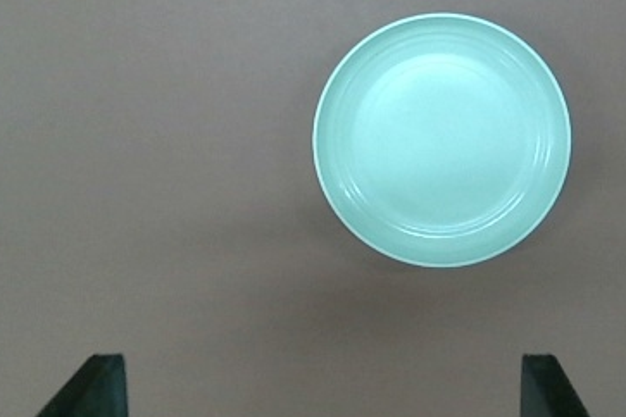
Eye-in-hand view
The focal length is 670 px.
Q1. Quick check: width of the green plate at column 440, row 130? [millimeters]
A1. 195 mm, roughly.

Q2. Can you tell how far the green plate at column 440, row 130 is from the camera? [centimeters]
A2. Somewhere near 53.2 cm.

